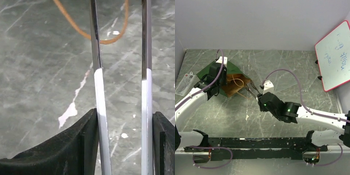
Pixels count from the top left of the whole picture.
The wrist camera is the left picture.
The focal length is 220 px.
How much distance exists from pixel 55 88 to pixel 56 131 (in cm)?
5.9

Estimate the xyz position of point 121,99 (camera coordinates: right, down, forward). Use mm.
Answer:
(46, 17, 291)

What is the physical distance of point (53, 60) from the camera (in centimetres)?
32.6

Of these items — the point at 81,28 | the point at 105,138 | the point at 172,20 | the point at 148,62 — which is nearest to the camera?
the point at 105,138

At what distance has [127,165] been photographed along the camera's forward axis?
27.7 centimetres

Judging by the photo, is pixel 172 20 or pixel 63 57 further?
pixel 63 57

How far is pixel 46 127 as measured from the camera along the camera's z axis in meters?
0.32

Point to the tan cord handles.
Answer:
(69, 20)

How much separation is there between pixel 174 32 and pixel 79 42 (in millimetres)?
134

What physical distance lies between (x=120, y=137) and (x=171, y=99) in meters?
0.09

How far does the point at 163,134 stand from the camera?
0.09 meters

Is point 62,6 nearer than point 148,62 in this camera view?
No

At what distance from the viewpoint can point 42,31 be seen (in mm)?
337

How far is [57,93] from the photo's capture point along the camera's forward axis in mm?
318

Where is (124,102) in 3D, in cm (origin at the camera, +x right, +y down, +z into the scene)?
(5.0, 2.1, 28.9)

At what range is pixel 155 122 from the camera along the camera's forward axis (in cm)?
11.6

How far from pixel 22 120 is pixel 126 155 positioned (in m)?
0.15

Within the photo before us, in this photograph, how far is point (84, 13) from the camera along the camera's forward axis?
32.3 centimetres
